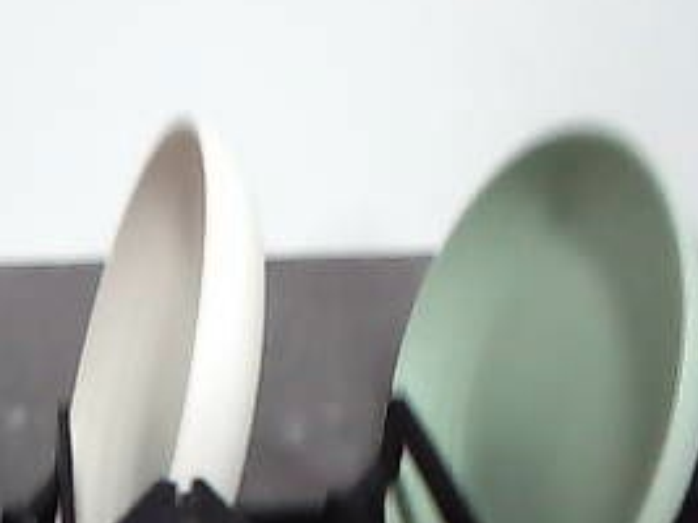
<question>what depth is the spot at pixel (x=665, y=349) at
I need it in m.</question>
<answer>Looking through the camera, the spot at pixel (x=665, y=349) is about 0.394 metres away.</answer>
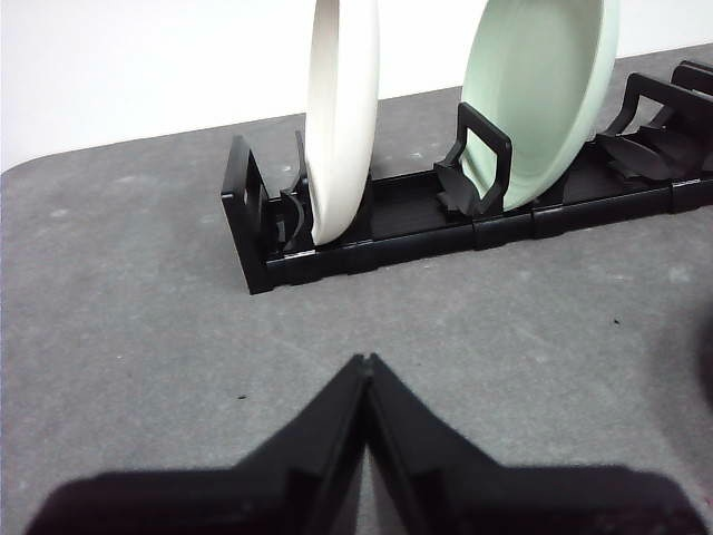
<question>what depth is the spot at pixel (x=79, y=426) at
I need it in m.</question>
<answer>Looking through the camera, the spot at pixel (x=79, y=426) is about 0.280 metres away.</answer>
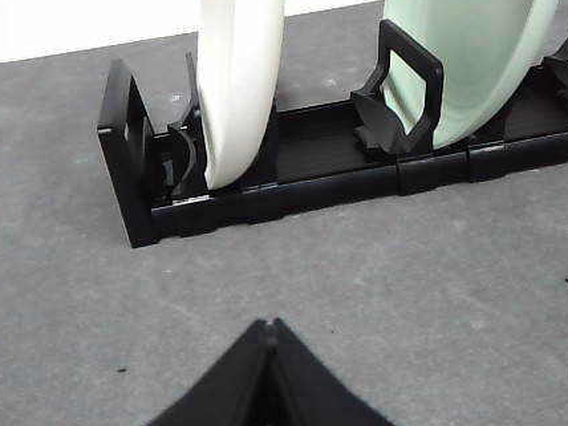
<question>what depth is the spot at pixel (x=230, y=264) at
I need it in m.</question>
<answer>Looking through the camera, the spot at pixel (x=230, y=264) is about 0.339 metres away.</answer>
